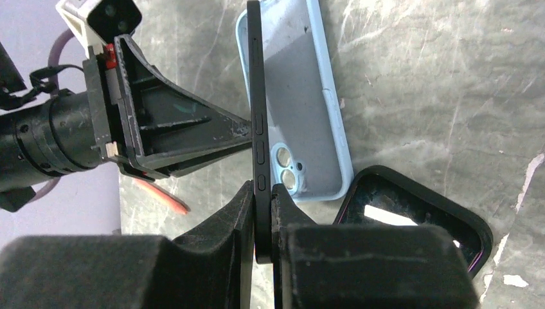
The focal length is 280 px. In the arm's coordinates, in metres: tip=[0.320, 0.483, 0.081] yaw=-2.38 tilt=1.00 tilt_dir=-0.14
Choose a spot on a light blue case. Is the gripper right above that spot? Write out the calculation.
Light blue case: pixel (315, 174)
Going straight down, the gripper lands at: (333, 170)
Offset right in the picture ~ -0.015 m
Offset up in the picture ~ -0.006 m
Picture right, in the arm's axes = (cos(yaw), sin(yaw)) = (cos(-2.38), sin(-2.38)) = (-0.724, -0.690)
Picture up, in the arm's axes = (-sin(yaw), cos(yaw)) = (0.690, -0.724)
Move = offset right * picture right + offset up * picture up = -0.015 * (-0.724, -0.690) + (-0.006) * (0.690, -0.724) = (0.007, 0.015) m
Goal = tip + move = (0.320, 0.483) + (0.007, 0.015) = (0.327, 0.498) m
Length of the move = sqrt(0.007**2 + 0.015**2) = 0.017 m
Lined up (within 0.02 m)? 0.017 < 0.02, so yes
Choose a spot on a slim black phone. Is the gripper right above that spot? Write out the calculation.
Slim black phone: pixel (258, 99)
Going straight down, the gripper lands at: (333, 170)
Offset right in the picture ~ 0.005 m (as if seen from straight overhead; perspective puts the point's pixel left of the landing spot)
Offset up in the picture ~ 0.045 m
Picture right, in the arm's axes = (cos(yaw), sin(yaw)) = (cos(-2.38), sin(-2.38)) = (-0.724, -0.690)
Picture up, in the arm's axes = (-sin(yaw), cos(yaw)) = (0.690, -0.724)
Move = offset right * picture right + offset up * picture up = 0.005 * (-0.724, -0.690) + 0.045 * (0.690, -0.724) = (0.027, -0.036) m
Goal = tip + move = (0.320, 0.483) + (0.027, -0.036) = (0.347, 0.447) m
Length of the move = sqrt(0.027**2 + (-0.036)**2) = 0.045 m
Lined up (within 0.02 m)? 0.045 >= 0.02, so no
